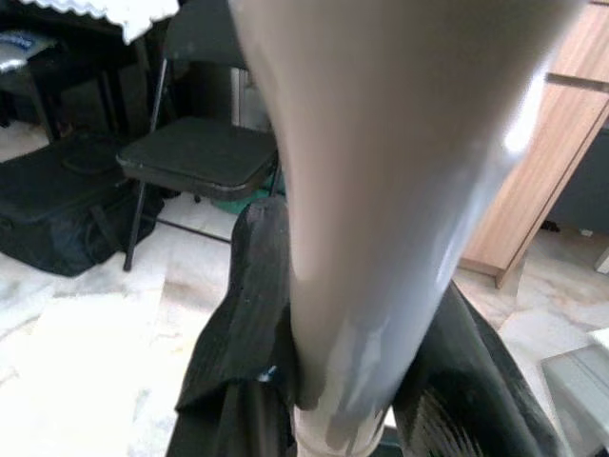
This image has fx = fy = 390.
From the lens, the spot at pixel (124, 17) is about 1.035 metres away.
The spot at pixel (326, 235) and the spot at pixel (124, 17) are 1.227 metres apart.
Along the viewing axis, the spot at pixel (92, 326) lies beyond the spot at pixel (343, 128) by 0.984 metres.
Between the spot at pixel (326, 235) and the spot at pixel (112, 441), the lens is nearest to the spot at pixel (326, 235).
